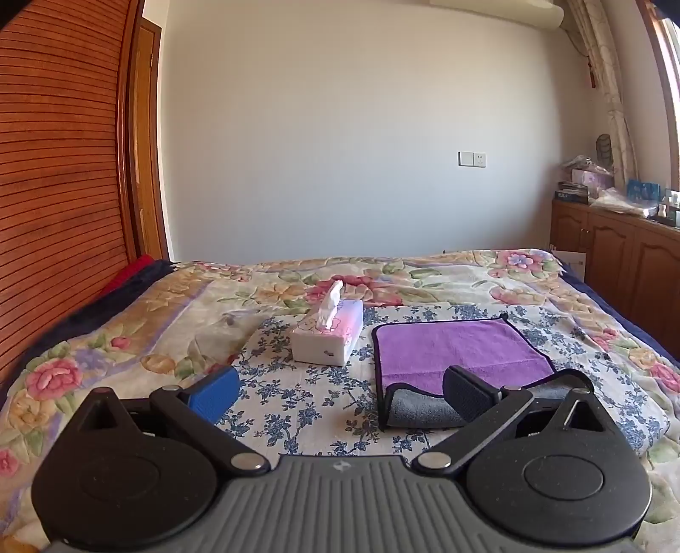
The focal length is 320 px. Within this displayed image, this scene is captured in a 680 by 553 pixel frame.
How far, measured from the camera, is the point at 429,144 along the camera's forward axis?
5.255ft

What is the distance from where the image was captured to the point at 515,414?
0.248 feet

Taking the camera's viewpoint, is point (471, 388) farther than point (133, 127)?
No

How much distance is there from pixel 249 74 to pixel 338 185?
89.3 cm

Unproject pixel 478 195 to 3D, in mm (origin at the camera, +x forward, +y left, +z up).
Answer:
(1682, -796, 587)

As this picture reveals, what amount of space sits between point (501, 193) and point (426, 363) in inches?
63.44

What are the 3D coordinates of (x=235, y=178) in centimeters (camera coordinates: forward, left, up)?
(171.2, 63.7, 68.5)

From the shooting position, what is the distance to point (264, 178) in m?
1.710

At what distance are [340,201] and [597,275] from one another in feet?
4.892

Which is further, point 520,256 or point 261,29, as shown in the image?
point 261,29

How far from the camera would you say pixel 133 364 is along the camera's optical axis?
506mm

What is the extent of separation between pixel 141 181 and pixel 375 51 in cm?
155.0

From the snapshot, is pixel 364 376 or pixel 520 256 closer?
pixel 364 376

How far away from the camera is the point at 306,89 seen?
1.513m

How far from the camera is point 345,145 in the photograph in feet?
5.351

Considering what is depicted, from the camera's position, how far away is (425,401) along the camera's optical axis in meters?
0.355

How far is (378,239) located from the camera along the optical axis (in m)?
1.813
